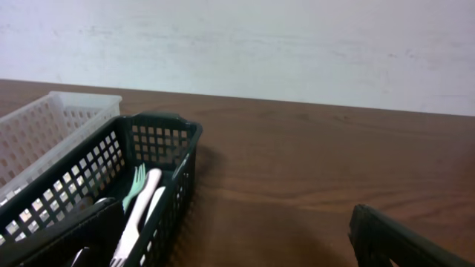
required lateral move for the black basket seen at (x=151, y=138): left
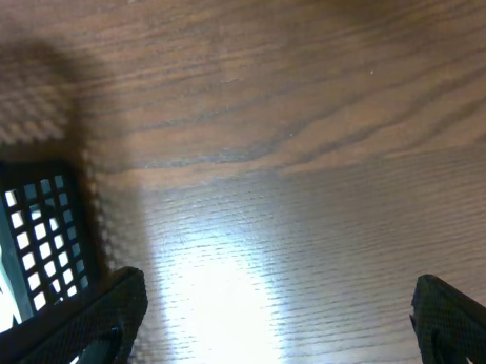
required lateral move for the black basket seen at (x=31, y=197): left
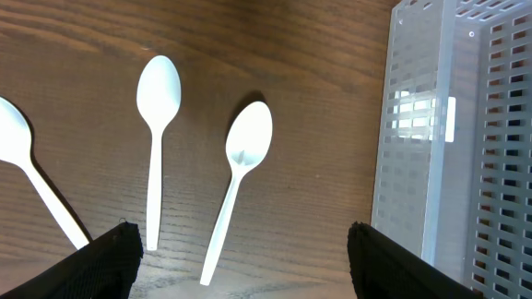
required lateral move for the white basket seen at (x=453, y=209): right
